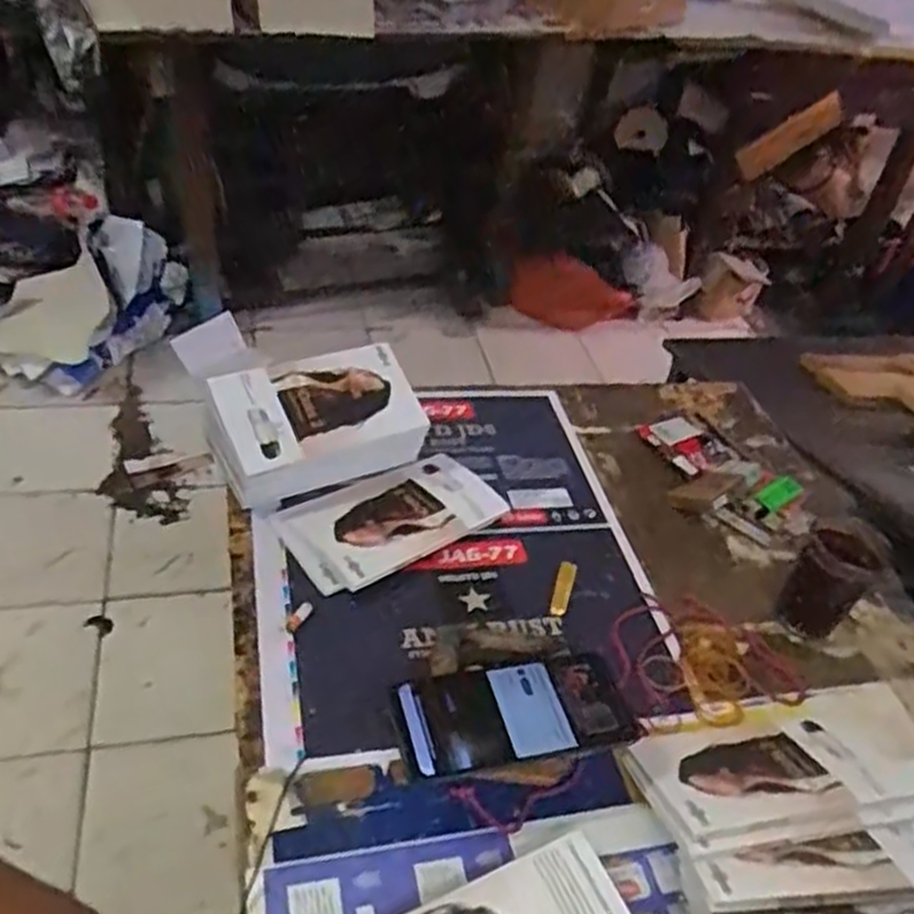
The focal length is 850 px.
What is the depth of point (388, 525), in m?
0.755
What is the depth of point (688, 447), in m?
0.894
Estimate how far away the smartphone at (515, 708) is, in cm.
58.4
